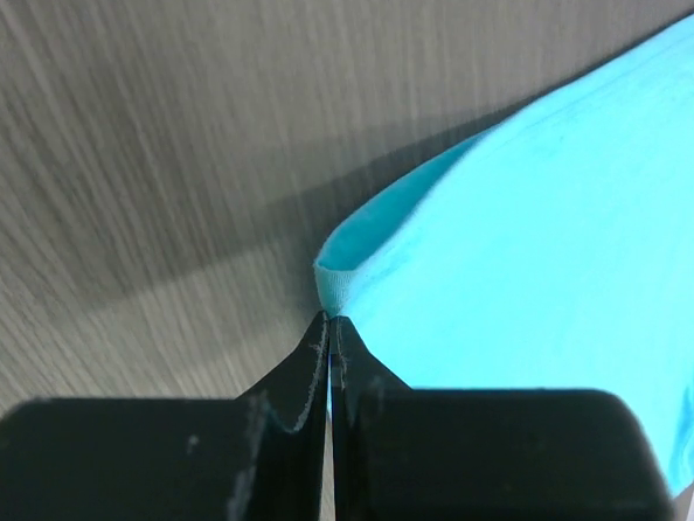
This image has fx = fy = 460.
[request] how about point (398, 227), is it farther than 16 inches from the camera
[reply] Nope
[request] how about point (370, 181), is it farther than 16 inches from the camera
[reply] Nope
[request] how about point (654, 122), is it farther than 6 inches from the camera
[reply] Yep
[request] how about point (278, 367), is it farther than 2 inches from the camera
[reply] Yep
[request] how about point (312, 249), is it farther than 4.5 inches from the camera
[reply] Yep
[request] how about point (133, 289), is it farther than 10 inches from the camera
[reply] Nope
